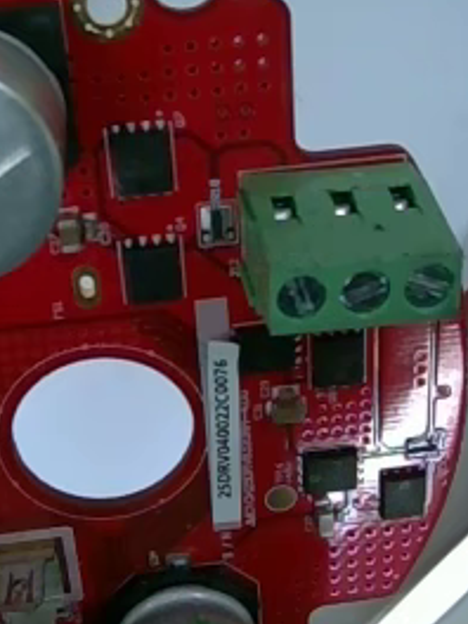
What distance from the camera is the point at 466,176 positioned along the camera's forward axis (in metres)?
0.17

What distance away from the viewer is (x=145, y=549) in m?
0.10

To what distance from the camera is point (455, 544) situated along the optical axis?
165mm

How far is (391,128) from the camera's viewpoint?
0.16 m
